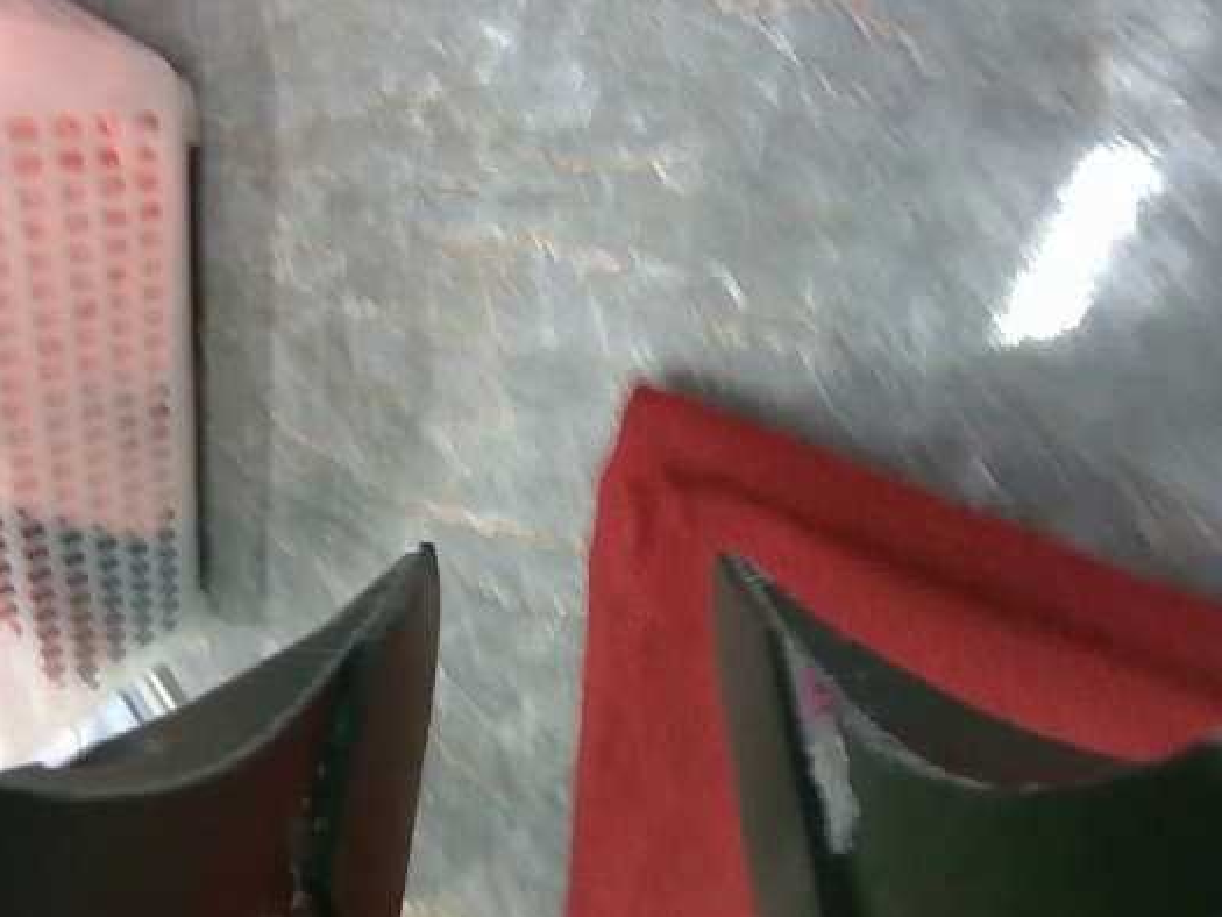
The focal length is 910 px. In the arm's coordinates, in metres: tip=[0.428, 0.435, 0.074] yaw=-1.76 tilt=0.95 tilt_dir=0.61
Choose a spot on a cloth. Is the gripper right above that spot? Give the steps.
Cloth: pixel (1099, 659)
Where the gripper would land: (725, 513)
Error right in the image ≈ 0.068 m
Error up in the image ≈ -0.007 m
Image right, in the arm's axes = (cos(yaw), sin(yaw)) = (cos(-1.76), sin(-1.76)) = (-0.188, -0.982)
Image up, in the arm's axes = (-sin(yaw), cos(yaw)) = (0.982, -0.188)
Move = error right × image right + error up × image up = 0.068 × (-0.188, -0.982) + (-0.007) × (0.982, -0.188) = (-0.020, -0.065) m
New position = tip + move = (0.428, 0.435) + (-0.020, -0.065) = (0.408, 0.370) m
Length of the move = √((-0.020)² + (-0.065)²) = 0.068 m
Lined up (within 0.02 m)? 0.068 ≥ 0.02, so no
